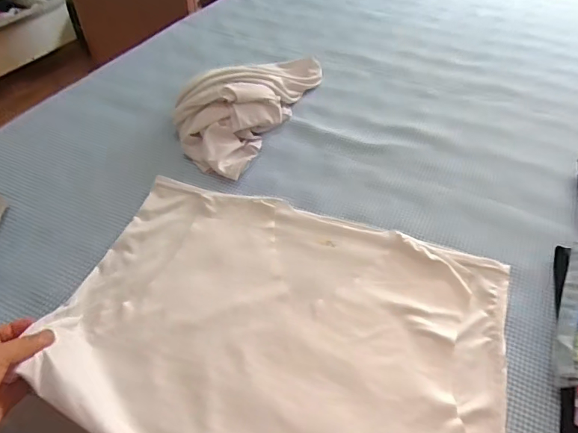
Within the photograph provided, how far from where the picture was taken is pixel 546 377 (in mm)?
450

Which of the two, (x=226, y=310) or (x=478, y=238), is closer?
(x=226, y=310)

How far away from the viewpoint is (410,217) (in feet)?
1.929

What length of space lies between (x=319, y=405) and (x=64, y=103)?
2.021 feet

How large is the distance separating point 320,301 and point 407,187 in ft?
0.728

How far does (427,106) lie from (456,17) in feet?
1.322

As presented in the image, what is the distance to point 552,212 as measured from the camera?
59.3 cm

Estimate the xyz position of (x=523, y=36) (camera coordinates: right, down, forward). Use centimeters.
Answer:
(51.8, -39.7, 98.0)

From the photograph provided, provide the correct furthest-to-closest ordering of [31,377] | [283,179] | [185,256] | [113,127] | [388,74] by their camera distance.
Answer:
[388,74] → [113,127] → [283,179] → [185,256] → [31,377]

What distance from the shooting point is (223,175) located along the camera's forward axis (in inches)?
24.88

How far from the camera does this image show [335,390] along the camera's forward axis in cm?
44.4

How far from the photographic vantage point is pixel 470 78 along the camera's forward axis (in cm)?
83.4

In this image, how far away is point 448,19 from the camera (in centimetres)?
102.1

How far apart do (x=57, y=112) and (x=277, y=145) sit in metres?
0.349

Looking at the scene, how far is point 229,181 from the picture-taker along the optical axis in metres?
0.635

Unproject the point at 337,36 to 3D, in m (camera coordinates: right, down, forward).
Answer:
(0.103, -0.377, 0.949)

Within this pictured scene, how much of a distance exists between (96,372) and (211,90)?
412 mm

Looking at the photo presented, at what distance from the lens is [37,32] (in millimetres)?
1507

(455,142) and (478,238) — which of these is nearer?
(478,238)

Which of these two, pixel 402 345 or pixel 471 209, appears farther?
pixel 471 209

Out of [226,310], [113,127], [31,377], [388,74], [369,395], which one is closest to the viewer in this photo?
[31,377]

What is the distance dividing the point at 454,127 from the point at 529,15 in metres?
0.573

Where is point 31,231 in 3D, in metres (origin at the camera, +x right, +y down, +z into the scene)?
(-0.323, 0.018, 0.584)
